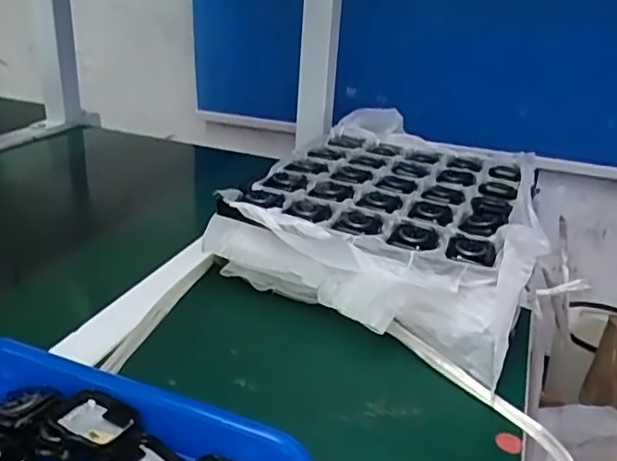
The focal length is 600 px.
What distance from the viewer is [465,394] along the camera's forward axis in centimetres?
42.4

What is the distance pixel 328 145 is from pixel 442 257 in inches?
10.43

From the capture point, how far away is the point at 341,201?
0.55 meters

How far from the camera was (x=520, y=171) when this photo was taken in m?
0.59

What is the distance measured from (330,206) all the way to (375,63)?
2.100 feet

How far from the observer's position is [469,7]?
2.229ft

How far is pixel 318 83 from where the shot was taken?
0.78 metres

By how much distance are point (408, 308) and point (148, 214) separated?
1.913ft

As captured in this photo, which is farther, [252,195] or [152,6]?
[152,6]

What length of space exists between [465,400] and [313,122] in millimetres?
469

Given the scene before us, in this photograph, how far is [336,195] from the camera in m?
0.56

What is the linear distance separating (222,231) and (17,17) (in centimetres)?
64.3

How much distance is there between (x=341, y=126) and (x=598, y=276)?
67.5 cm

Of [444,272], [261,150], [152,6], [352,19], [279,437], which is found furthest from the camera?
[152,6]

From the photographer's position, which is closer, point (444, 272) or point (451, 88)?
point (444, 272)

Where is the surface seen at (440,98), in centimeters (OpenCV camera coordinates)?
(22.8, -22.9, 103.1)

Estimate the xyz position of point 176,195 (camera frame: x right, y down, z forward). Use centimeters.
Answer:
(-20.0, -5.4, 90.6)

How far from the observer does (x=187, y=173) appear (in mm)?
893

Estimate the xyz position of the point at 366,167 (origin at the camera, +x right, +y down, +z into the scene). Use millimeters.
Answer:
(60, -66, 623)

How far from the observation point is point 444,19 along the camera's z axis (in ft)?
2.53

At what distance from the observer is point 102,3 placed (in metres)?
1.71

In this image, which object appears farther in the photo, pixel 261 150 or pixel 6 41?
pixel 261 150

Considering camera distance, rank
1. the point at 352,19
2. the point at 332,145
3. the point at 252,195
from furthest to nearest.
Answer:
the point at 352,19 > the point at 332,145 > the point at 252,195
